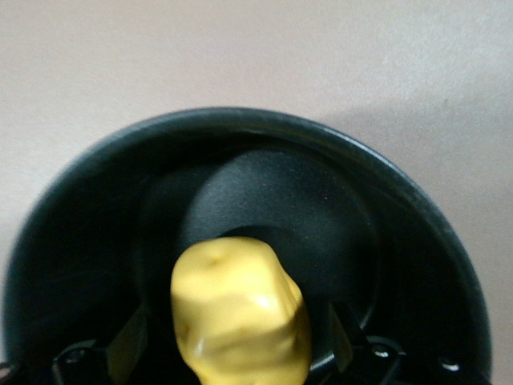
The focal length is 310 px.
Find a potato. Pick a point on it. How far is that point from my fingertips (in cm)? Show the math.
Where the fingertips would meet: pixel (237, 306), depth ≈ 16.4 cm
Potato: pixel (241, 317), depth ≈ 14.0 cm
Ahead = object depth − fingertip depth = 14.0 − 16.4 = -2.4 cm
Right of the fingertips ≈ 0.3 cm
Down from the fingertips ≈ -0.4 cm
Straight-line distance = √(ahead² + right² + down²) = √((-2.4)² + 0.3² + (-0.4)²) = 2.5 cm
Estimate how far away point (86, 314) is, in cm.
14.2
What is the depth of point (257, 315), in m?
0.140
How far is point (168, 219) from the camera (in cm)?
18.3
